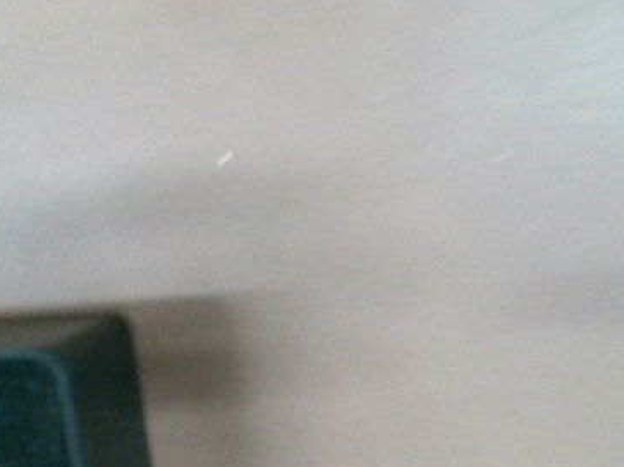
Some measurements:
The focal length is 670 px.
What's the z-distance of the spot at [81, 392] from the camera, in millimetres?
288
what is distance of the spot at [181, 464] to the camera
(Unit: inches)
15.1
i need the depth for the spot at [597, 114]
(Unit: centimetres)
33.4
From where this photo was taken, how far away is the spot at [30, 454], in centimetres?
37.5
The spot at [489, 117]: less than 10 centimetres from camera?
No.
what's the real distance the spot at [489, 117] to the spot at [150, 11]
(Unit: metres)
0.183
